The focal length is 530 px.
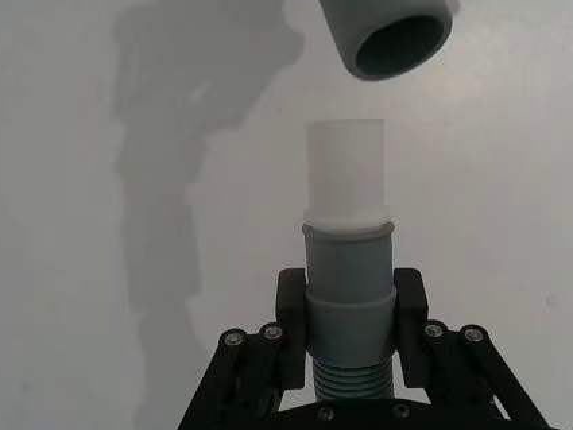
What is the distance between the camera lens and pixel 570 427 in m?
0.26

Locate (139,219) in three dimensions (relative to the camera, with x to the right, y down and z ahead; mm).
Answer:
(-69, 2, 259)

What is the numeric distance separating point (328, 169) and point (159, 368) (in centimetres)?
14.4

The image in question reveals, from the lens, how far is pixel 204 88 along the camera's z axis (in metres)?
0.27

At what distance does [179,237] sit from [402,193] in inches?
4.49

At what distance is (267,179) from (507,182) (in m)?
0.13

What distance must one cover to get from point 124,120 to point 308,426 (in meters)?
0.20

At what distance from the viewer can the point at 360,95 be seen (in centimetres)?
27.8

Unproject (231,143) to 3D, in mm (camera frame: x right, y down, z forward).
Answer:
(-27, -36, 270)

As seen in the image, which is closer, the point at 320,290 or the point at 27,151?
the point at 320,290

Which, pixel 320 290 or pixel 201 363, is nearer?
pixel 320 290

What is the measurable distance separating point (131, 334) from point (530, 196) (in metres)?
0.21

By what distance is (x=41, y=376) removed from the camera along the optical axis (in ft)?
0.80

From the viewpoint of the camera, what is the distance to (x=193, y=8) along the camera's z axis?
0.28 m

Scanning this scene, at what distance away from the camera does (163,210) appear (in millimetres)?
261

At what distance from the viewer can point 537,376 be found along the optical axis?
266 millimetres

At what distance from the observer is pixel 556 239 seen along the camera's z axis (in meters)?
0.27

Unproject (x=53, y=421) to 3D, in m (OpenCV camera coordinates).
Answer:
(-0.104, 0.092, 0.243)

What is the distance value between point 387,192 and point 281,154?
5.8 cm

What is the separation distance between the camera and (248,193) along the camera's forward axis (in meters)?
0.27
